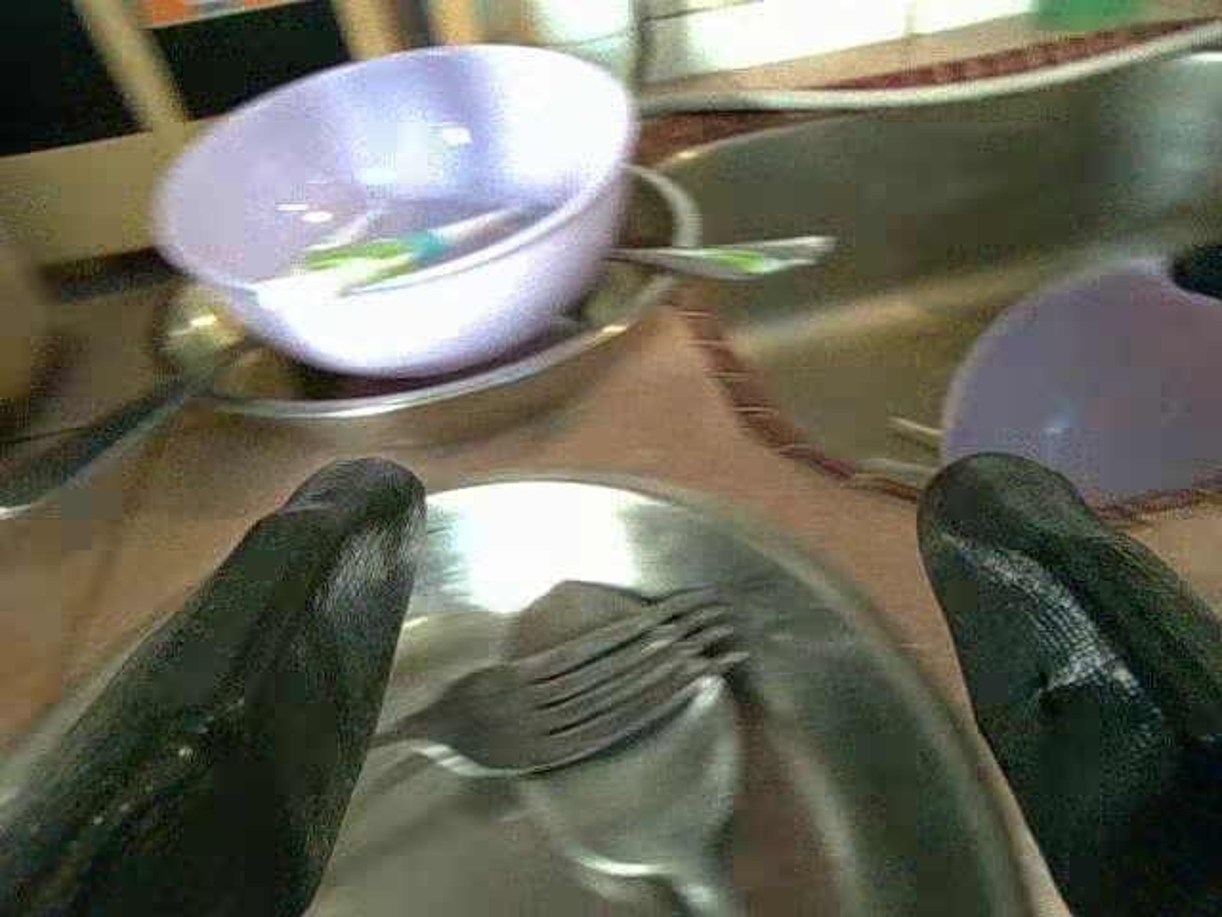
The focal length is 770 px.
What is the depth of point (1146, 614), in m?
0.064
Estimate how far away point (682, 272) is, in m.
0.232
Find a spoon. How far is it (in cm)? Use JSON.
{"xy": [201, 342], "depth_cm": 23.7}
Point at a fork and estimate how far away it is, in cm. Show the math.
Location: (541, 711)
Edge pixels: (541, 652), (580, 757)
Apparent size = √((580 - 541)² + (757 - 652)²) = 112 px
True size ≈ 2.3 cm
Distance = focal length · true size / apparent size = 770 · 2.3 / 112 = 15.8 cm
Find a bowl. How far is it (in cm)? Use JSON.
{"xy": [413, 142], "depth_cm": 28.6}
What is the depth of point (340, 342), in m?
0.201
